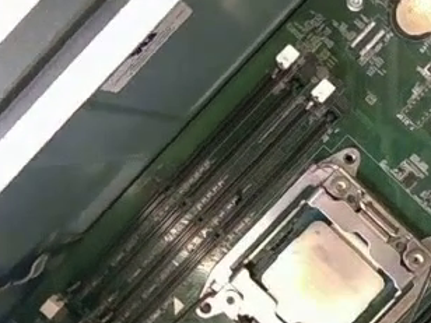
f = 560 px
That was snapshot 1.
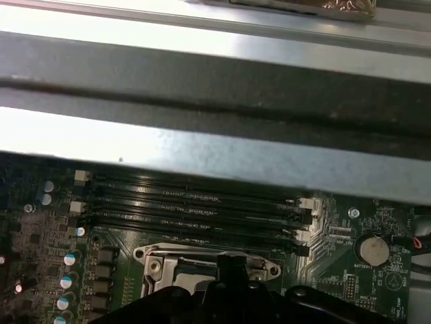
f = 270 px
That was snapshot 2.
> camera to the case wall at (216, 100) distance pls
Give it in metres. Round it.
0.04 m
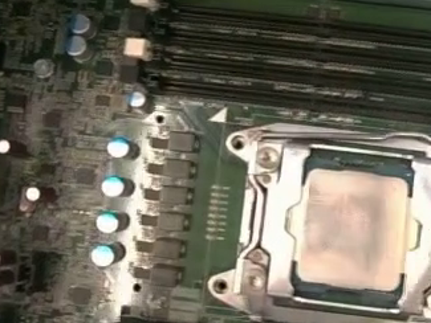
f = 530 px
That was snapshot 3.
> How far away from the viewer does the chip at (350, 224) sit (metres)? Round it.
0.19 m
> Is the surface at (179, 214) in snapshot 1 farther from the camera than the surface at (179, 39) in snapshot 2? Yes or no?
yes
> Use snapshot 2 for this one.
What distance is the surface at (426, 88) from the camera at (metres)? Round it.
0.04 m
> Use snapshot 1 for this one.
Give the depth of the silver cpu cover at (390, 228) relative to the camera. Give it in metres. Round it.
0.24 m
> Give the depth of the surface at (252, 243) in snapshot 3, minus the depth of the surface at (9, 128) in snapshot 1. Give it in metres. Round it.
0.09 m
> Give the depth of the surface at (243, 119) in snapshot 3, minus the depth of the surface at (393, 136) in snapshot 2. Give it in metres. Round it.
0.17 m
